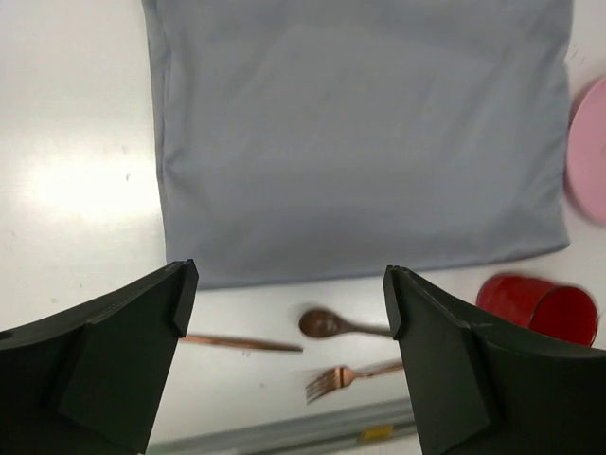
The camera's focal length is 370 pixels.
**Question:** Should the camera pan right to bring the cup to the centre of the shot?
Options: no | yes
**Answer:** yes

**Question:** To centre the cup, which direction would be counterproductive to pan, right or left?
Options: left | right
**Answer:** left

